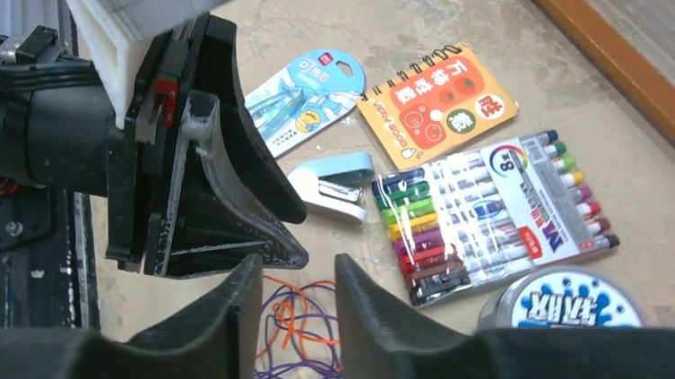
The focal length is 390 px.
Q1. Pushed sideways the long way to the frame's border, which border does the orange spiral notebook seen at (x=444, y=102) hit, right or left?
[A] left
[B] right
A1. [A] left

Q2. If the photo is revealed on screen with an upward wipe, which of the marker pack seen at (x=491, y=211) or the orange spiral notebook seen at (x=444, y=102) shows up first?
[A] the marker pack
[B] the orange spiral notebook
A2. [A] the marker pack

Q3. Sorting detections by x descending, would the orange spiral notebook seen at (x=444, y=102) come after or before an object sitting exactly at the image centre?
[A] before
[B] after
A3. [A] before

